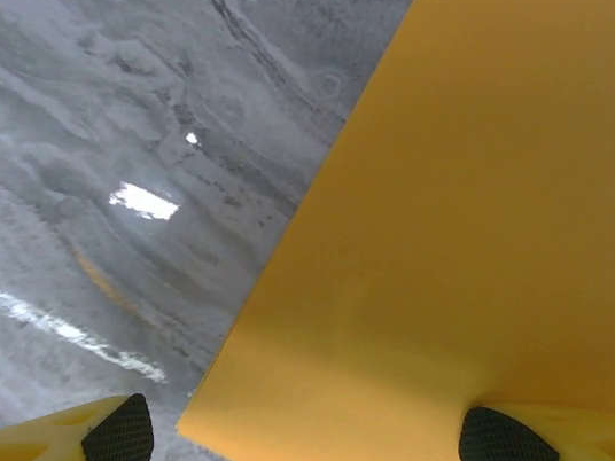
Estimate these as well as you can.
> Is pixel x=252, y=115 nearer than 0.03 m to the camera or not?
Nope.
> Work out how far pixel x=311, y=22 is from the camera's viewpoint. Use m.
0.066
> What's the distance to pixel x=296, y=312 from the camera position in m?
0.085
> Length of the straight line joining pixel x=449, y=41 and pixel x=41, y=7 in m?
0.063
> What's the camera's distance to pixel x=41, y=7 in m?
0.072
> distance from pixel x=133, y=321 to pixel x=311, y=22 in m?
0.067
